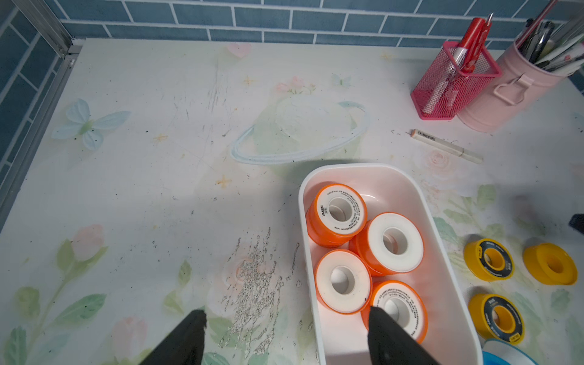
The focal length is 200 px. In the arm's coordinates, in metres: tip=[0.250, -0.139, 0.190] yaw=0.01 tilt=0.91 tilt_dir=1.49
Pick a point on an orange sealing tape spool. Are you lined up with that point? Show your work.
Orange sealing tape spool: pixel (336, 214)
Going straight down, the gripper lands at: (270, 300)
Error right in the picture ~ 0.087 m
Error up in the picture ~ 0.099 m
Picture right, in the arm's axes = (cos(yaw), sin(yaw)) = (cos(0.01), sin(0.01)) = (1.000, 0.010)
Picture up, in the arm's axes = (-sin(yaw), cos(yaw)) = (-0.010, 1.000)
Move = error right * picture right + error up * picture up = 0.087 * (1.000, 0.010) + 0.099 * (-0.010, 1.000) = (0.086, 0.100) m
New position = tip + move = (0.250, -0.139) + (0.086, 0.100) = (0.336, -0.039) m
Distance to move = sqrt(0.086**2 + 0.100**2) = 0.132 m
Lined up (within 0.02 m)? 0.132 >= 0.02, so no
